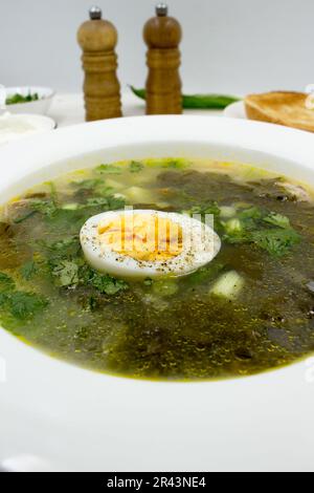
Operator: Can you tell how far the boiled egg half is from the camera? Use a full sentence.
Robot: From the lens, the boiled egg half is about 12.4 inches away.
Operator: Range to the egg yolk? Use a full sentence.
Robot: The z-distance from the camera to the egg yolk is 12.5 inches.
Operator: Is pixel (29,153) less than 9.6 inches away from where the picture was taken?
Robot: No.
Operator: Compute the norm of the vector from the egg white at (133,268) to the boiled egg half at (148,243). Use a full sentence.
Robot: Between the egg white at (133,268) and the boiled egg half at (148,243), the distance is 0.7 inches.
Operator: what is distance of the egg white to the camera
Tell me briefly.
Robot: The scene depth at the egg white is 11.9 inches.
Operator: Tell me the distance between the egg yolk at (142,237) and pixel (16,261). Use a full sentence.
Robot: Going straight from the egg yolk at (142,237) to pixel (16,261) covers 2.0 inches.
